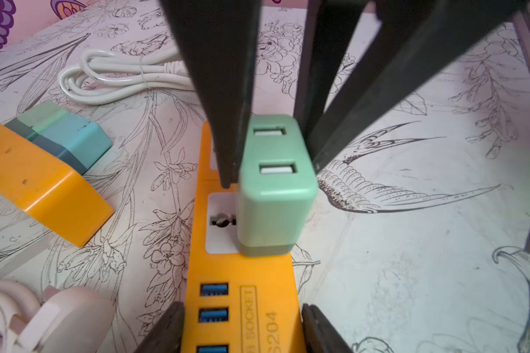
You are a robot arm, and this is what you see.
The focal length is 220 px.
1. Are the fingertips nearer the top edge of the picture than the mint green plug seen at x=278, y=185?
No.
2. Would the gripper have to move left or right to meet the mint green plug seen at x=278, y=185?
From the hand's current position, the mint green plug seen at x=278, y=185 is to the right.
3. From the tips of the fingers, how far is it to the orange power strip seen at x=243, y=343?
Measured at the fingertips, my distance to the orange power strip seen at x=243, y=343 is 0.016 m.
